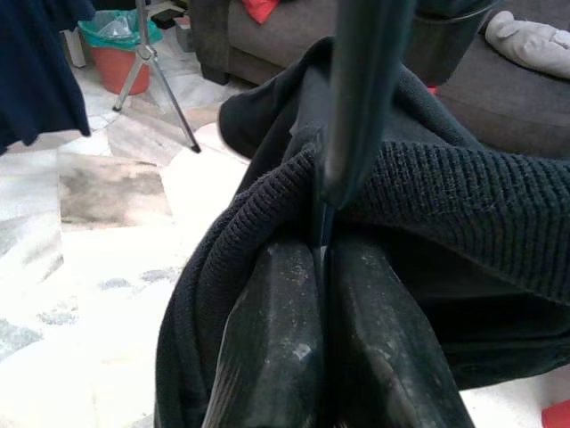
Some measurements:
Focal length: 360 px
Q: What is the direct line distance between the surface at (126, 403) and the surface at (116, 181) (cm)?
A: About 68.5 cm.
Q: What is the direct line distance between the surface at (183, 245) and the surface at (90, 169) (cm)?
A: About 44.7 cm.
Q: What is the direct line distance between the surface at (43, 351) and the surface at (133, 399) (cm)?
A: About 23.2 cm.
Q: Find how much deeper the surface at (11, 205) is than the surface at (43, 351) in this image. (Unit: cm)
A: About 24.2 cm.
